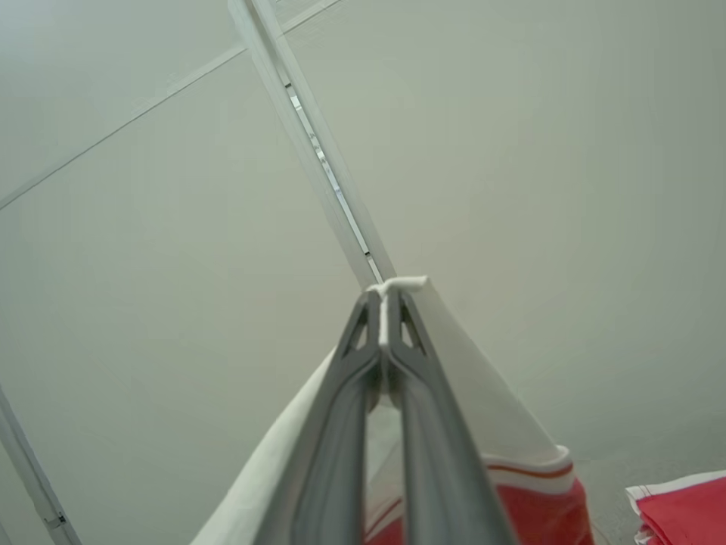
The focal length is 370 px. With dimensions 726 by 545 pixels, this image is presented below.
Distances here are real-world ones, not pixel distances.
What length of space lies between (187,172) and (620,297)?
0.920m

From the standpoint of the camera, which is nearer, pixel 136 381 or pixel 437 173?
pixel 437 173

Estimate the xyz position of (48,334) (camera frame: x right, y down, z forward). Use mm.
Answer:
(-760, 149, 897)

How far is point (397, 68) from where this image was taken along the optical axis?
0.738 metres

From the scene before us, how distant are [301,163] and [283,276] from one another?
0.241 metres

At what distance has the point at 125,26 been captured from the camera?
0.799m

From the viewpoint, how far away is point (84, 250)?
34.02 inches

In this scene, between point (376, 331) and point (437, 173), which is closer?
point (376, 331)

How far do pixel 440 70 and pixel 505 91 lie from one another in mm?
132

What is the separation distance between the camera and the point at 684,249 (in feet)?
2.205

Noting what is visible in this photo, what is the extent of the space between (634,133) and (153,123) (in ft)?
3.212

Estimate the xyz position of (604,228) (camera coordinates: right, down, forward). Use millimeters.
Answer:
(461, -84, 695)

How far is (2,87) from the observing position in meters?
0.855

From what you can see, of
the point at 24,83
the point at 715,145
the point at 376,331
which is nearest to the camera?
the point at 376,331

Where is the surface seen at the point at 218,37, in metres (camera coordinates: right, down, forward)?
(-0.303, -0.492, 0.773)

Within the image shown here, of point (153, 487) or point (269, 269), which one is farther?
point (153, 487)

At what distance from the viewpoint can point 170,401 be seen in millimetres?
866

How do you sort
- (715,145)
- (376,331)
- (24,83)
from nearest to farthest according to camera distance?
1. (376,331)
2. (715,145)
3. (24,83)

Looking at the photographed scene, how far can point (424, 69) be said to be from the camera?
0.730 meters

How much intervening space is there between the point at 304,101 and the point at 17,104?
0.697 meters

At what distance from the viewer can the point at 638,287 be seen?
27.21 inches

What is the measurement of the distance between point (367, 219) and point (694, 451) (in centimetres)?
60.5

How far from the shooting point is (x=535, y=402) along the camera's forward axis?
0.735 meters
